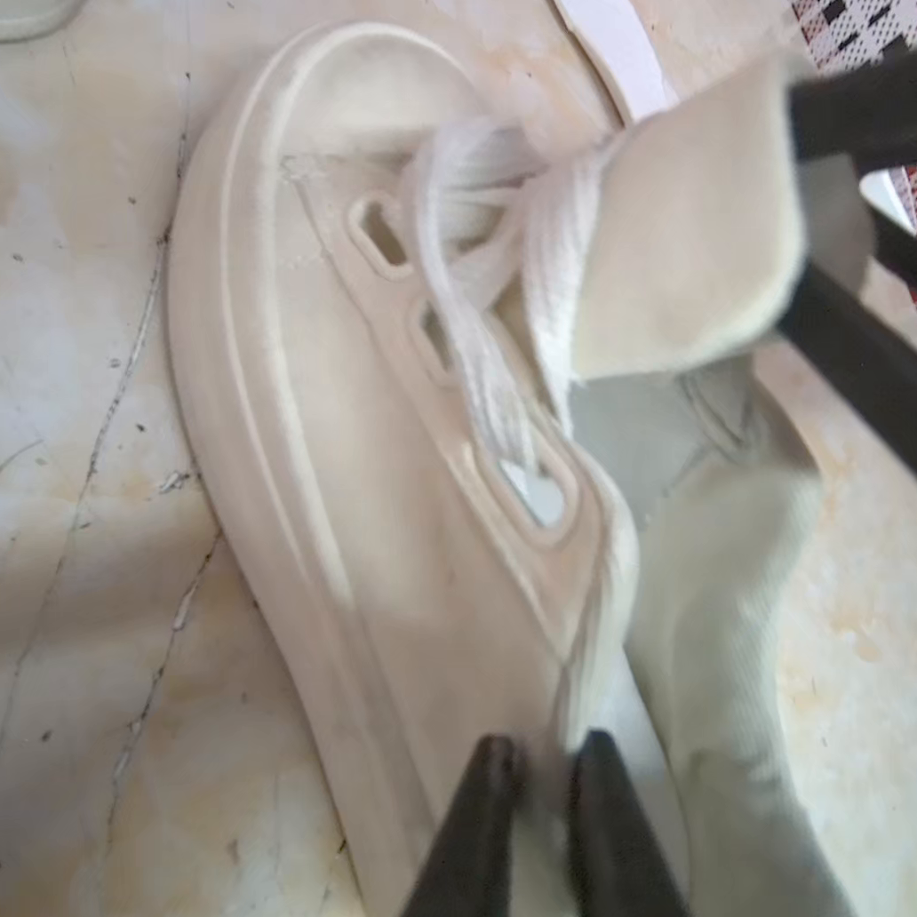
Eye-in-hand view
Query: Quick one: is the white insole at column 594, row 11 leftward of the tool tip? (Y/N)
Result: N
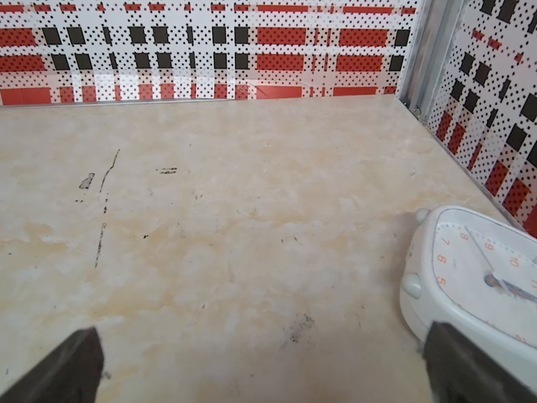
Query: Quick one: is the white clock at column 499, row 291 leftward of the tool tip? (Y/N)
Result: N
